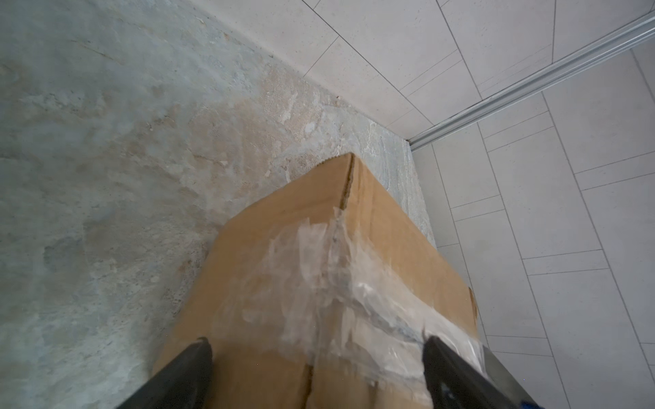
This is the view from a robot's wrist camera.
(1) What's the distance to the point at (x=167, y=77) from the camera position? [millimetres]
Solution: 225 millimetres
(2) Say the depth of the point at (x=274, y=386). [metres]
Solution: 0.076 metres
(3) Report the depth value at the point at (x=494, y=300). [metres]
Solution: 0.609 metres
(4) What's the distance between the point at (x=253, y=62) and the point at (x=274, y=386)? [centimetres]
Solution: 35.4 centimetres
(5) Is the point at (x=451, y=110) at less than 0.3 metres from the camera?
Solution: no
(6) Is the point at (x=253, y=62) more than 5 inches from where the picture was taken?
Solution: yes
